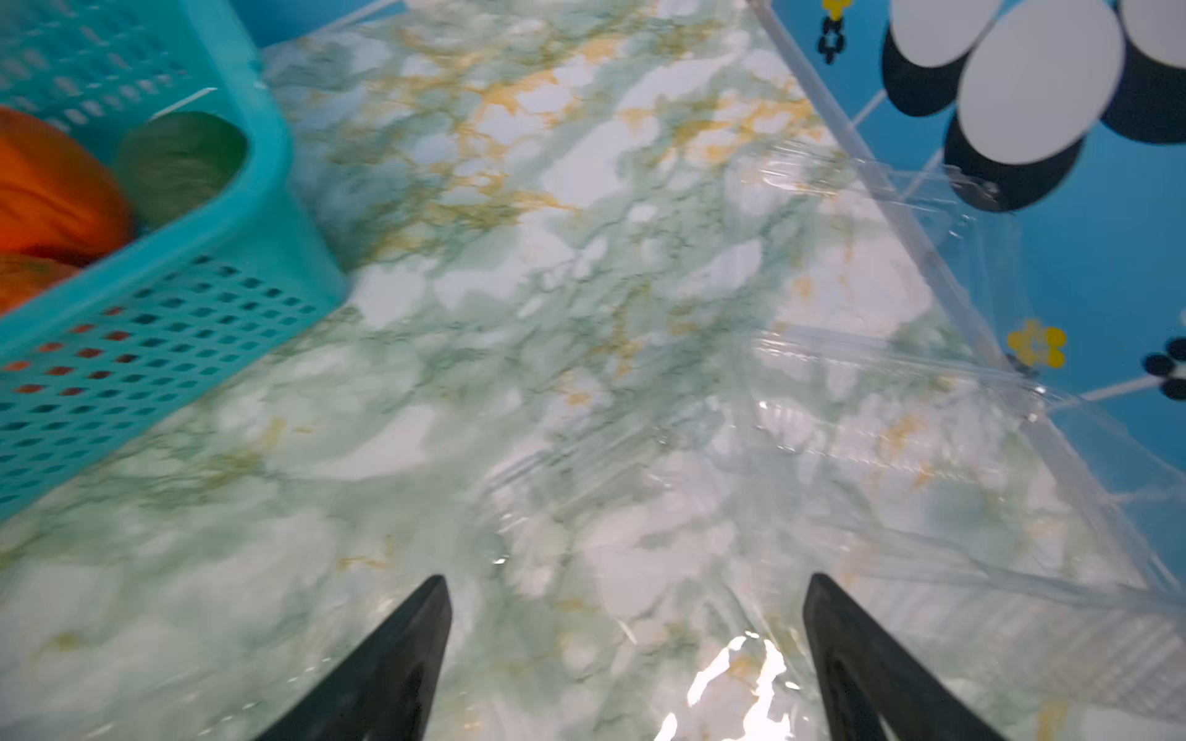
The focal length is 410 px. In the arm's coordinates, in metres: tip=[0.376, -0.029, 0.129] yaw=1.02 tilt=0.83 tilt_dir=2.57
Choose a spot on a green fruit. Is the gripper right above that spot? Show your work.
Green fruit: at (183, 155)
Spot straight below the gripper: (609, 564)
Offset right in the picture ~ -0.197 m
Offset up in the picture ~ 0.161 m
Picture right, in the arm's axes = (cos(yaw), sin(yaw)) = (cos(1.02), sin(1.02)) = (0.523, 0.852)
Picture up, in the arm's axes = (-sin(yaw), cos(yaw)) = (-0.852, 0.523)
Move = offset right * picture right + offset up * picture up = -0.197 * (0.523, 0.852) + 0.161 * (-0.852, 0.523) = (-0.240, -0.084) m
Target = tip + move = (0.376, -0.029) + (-0.240, -0.084) = (0.136, -0.113) m
Length of the move = sqrt((-0.240)**2 + (-0.084)**2) = 0.254 m
Lined up (within 0.02 m)? 0.254 >= 0.02, so no
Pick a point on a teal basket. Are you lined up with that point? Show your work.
Teal basket: at (150, 328)
Spot straight below the gripper: (609, 564)
Offset right in the picture ~ -0.191 m
Offset up in the picture ~ 0.086 m
Picture right, in the arm's axes = (cos(yaw), sin(yaw)) = (cos(1.02), sin(1.02)) = (0.523, 0.852)
Picture up, in the arm's axes = (-sin(yaw), cos(yaw)) = (-0.852, 0.523)
Move = offset right * picture right + offset up * picture up = -0.191 * (0.523, 0.852) + 0.086 * (-0.852, 0.523) = (-0.173, -0.118) m
Target = tip + move = (0.376, -0.029) + (-0.173, -0.118) = (0.203, -0.147) m
Length of the move = sqrt((-0.173)**2 + (-0.118)**2) = 0.209 m
Lined up (within 0.02 m)? 0.209 >= 0.02, so no
